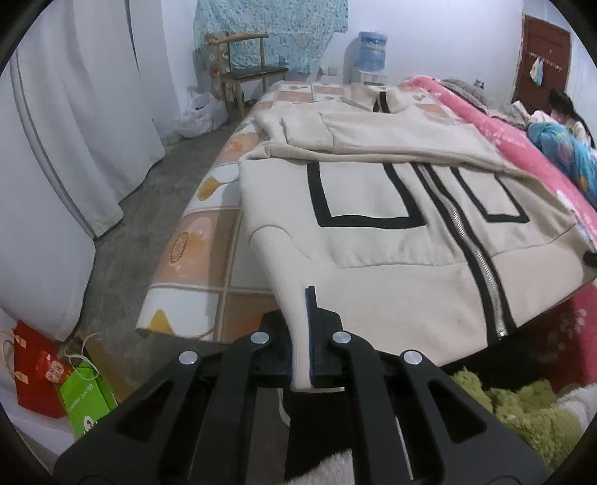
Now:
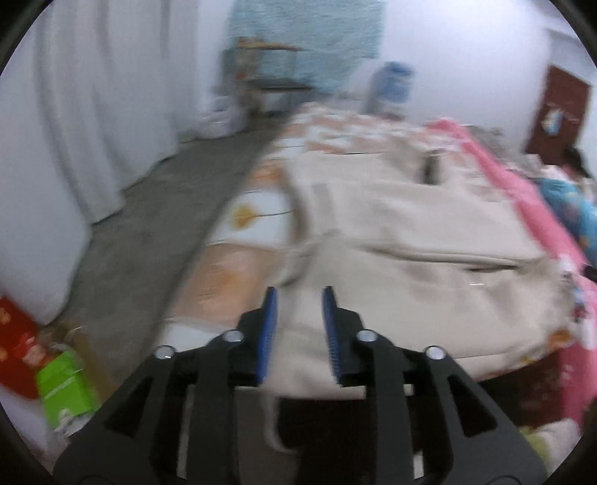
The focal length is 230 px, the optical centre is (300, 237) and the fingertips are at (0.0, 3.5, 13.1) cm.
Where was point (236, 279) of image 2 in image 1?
[198, 240]
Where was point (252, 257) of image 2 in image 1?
[214, 219]
